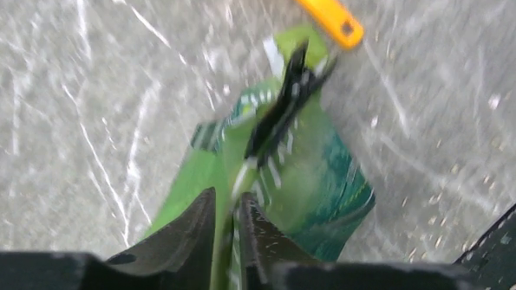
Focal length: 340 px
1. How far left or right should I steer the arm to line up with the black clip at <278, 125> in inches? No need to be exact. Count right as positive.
1
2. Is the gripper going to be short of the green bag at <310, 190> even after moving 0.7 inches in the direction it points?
Yes
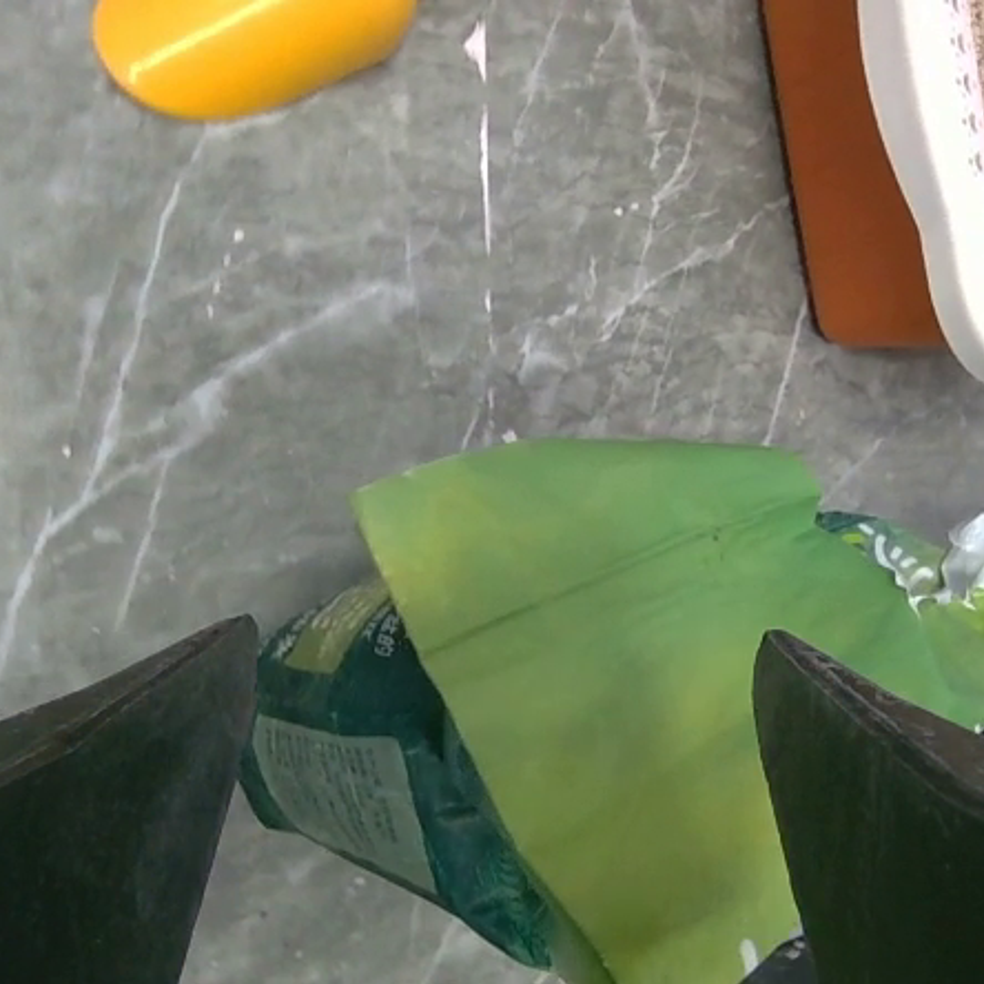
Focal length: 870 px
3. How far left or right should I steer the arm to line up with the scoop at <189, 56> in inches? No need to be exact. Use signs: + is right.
-4
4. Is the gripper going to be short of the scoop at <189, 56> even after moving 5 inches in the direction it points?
Yes
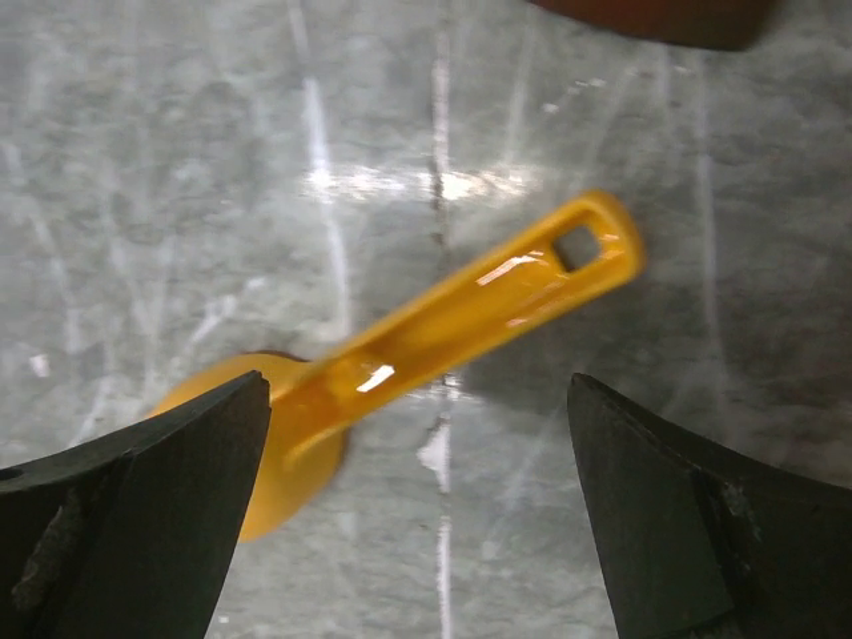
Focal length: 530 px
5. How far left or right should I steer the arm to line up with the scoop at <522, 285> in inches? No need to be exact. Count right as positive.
1
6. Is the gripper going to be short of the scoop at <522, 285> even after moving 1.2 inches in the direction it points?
No
